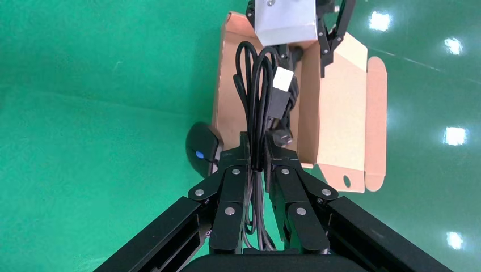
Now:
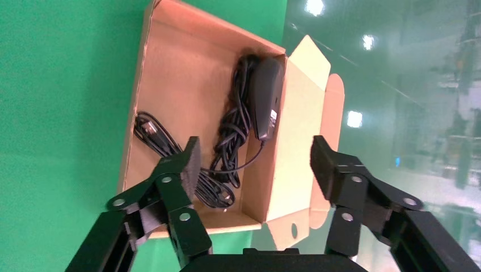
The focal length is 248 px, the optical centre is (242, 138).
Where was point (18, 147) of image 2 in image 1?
[160, 107]
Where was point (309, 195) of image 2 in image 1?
[363, 160]
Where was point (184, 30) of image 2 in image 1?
[245, 35]
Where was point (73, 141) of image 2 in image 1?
[186, 105]
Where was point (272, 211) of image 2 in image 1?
[322, 157]
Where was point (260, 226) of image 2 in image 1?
[312, 166]
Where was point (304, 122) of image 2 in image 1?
[347, 95]
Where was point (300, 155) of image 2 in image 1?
[347, 122]
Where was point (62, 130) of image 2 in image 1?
[180, 98]
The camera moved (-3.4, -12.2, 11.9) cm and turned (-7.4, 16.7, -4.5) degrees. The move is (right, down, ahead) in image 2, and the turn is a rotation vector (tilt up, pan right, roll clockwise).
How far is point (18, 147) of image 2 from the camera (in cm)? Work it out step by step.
Same point in image 1: (160, 107)
Lens distortion: small
With the camera's turn undone = (160, 107) rotated by (7.4, -16.7, 4.5) degrees = (69, 55)
Parallax in y = 55 - 147 = -92 px
Pixels from centre = 55 - 138 = -83 px
Depth = (focal length * move down - pixels from centre * move ahead) / parallax = (248 * (-12.2) - (-83) * 11.9) / (-92) = (-3025.6 - (-987.7)) / (-92) = -2037.9 / (-92) = 22.2 cm
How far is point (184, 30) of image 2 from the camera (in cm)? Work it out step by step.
Same point in image 1: (245, 35)
Lens distortion: small
With the camera's turn undone = (245, 35) rotated by (7.4, -16.7, 4.5) degrees = (179, -12)
Parallax in y = -12 - 30 = -42 px
Pixels from centre = -12 - 138 = -150 px
Depth = (focal length * move down - pixels from centre * move ahead) / parallax = (248 * (-12.2) - (-150) * 11.9) / (-42) = (-3025.6 - (-1785)) / (-42) = -1240.6 / (-42) = 29.5 cm
